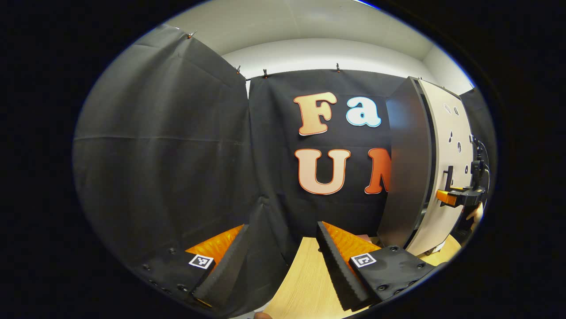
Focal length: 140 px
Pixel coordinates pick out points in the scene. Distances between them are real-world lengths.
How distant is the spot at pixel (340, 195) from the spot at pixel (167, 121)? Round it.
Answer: 97 cm.
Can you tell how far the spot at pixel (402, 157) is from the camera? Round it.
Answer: 47 cm.
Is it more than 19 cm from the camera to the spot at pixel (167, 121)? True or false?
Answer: True.
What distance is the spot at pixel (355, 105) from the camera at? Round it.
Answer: 78 cm.
